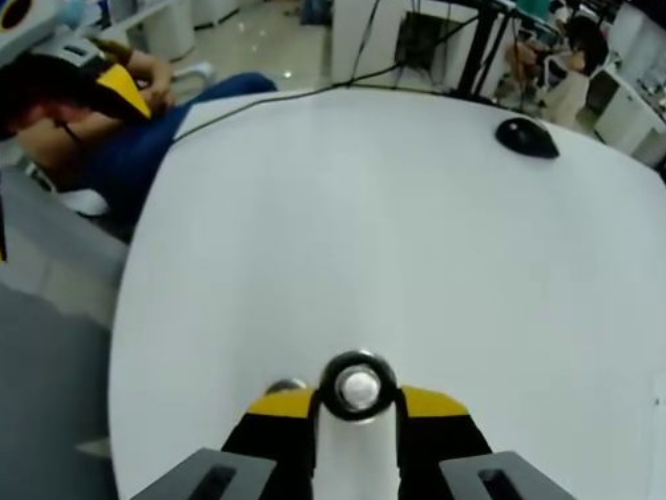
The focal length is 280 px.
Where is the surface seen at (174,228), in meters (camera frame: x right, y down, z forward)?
(-0.149, -0.022, 0.236)

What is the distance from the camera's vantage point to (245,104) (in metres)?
0.335

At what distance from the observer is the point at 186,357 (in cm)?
17.9

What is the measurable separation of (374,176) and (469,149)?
0.443 ft

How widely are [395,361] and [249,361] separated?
10.2 cm

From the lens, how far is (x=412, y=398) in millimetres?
89

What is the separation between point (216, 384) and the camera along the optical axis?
170 mm

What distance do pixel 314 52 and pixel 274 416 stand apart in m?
2.875

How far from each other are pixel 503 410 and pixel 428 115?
0.341m

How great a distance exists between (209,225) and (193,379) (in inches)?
5.23

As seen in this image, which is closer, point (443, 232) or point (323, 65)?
point (443, 232)

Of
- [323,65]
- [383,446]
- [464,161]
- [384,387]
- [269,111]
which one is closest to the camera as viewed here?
[384,387]

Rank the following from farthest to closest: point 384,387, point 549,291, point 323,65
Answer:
point 323,65 → point 549,291 → point 384,387

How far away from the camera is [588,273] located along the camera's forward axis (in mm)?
212

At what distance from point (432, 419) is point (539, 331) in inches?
7.25

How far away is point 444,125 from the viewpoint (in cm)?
31.5

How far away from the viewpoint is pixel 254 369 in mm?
177

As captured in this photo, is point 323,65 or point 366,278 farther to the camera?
point 323,65

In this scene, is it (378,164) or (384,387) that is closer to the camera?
(384,387)

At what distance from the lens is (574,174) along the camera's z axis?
0.956 ft

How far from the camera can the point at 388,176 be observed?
0.265m

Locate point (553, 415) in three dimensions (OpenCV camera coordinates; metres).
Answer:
(0.180, 0.134, 0.147)

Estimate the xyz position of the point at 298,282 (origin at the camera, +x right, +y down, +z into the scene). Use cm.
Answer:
(-2.6, 2.4, 21.0)
